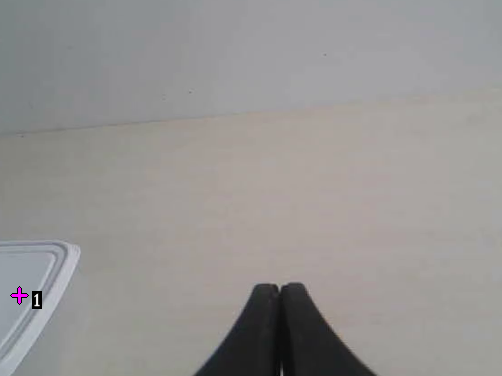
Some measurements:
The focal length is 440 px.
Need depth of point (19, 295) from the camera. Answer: 31.7cm.
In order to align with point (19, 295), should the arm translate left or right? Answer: Left.
